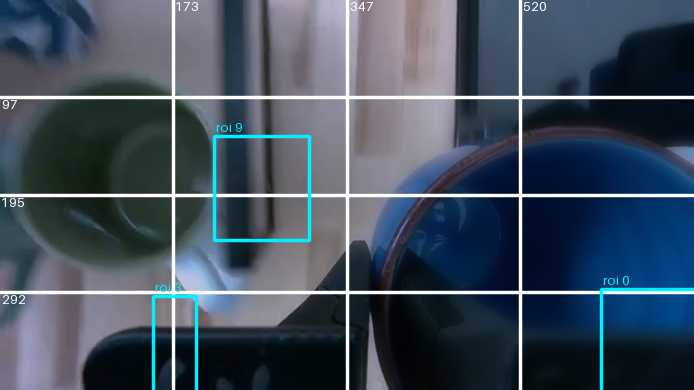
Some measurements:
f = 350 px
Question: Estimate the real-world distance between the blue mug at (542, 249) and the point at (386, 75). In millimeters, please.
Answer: The distance is about 229 mm.

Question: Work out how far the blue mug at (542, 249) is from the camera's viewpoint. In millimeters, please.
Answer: That's 137 mm.

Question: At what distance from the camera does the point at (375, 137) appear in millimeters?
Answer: I'd say 314 mm.

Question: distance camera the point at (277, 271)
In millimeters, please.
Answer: The camera is 298 mm from the point at (277, 271).

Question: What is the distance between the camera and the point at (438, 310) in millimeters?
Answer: That's 64 mm.

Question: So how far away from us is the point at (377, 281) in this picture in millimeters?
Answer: The camera is 82 mm from the point at (377, 281).

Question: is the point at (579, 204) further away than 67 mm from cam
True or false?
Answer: true

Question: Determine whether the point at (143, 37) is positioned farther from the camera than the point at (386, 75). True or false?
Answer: false

